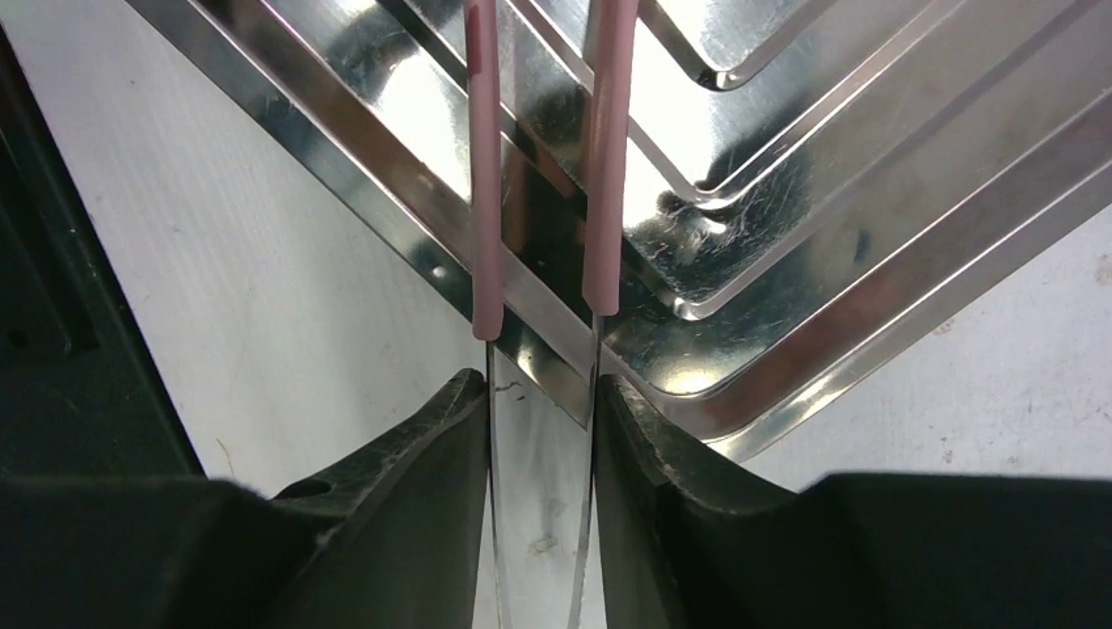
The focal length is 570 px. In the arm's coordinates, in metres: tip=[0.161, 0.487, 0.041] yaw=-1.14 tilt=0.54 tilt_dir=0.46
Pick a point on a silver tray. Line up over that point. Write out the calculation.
Silver tray: pixel (870, 138)
Spot straight below the gripper: (542, 355)
Error right in the picture ≈ 0.087 m
Error up in the picture ≈ 0.061 m
Picture right, in the arm's axes = (cos(yaw), sin(yaw)) = (cos(-1.14), sin(-1.14)) = (0.418, -0.909)
Picture up, in the arm's axes = (-sin(yaw), cos(yaw)) = (0.909, 0.418)
Move = error right × picture right + error up × picture up = 0.087 × (0.418, -0.909) + 0.061 × (0.909, 0.418) = (0.092, -0.054) m
Target = tip + move = (0.161, 0.487) + (0.092, -0.054) = (0.253, 0.433) m
Length of the move = √(0.092² + (-0.054)²) = 0.107 m
Lined up before the move (within 0.02 m)? 0.107 ≥ 0.02, so no
